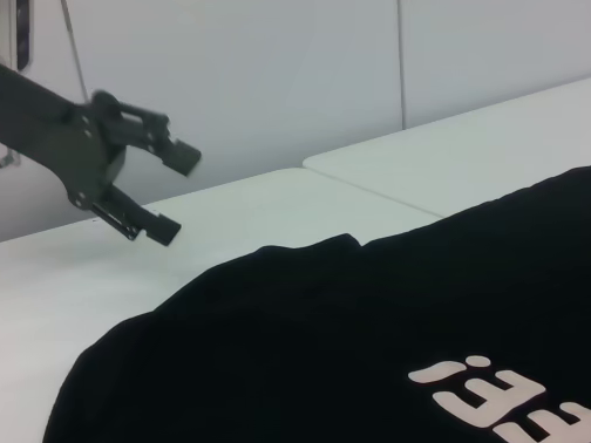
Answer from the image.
Query: Could you work out the distance between the surface at (x=192, y=397) and the surface at (x=461, y=403)?
Result: ~0.151 m
Query: What's the z-distance of the surface at (x=174, y=198) from the camera?
Result: ~0.790 m
Query: Compute the depth of the surface at (x=192, y=397) in camera coordinates.
Result: ~0.409 m
Query: The surface at (x=107, y=49) — depth?
Result: ~0.783 m
Query: From the camera, how far is the surface at (x=461, y=403)?
Result: ~0.380 m
Query: does the surface at (x=43, y=102) sit further than 0.92 m away from the lens
(Y/N)
Result: N
